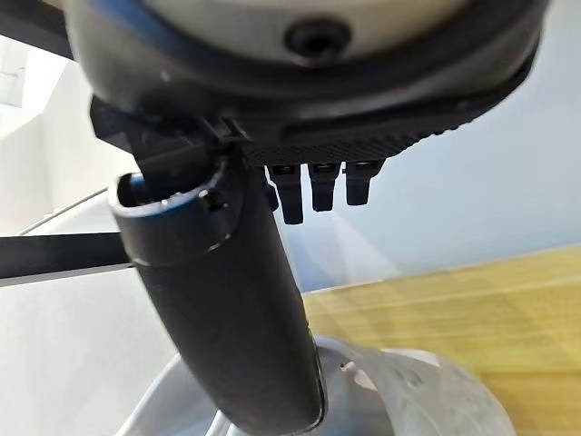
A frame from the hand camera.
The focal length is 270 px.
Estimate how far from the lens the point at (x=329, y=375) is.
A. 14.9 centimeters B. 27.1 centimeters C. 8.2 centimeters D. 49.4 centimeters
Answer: A.
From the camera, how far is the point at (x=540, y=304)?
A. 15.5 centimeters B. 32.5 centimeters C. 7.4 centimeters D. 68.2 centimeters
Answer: A.
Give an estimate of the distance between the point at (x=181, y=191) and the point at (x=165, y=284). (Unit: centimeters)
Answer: 2.1 centimeters.
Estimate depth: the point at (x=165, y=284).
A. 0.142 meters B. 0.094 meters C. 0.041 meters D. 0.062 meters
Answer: D.
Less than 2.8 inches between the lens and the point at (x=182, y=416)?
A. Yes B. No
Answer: B.
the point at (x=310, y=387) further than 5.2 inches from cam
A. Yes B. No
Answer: B.
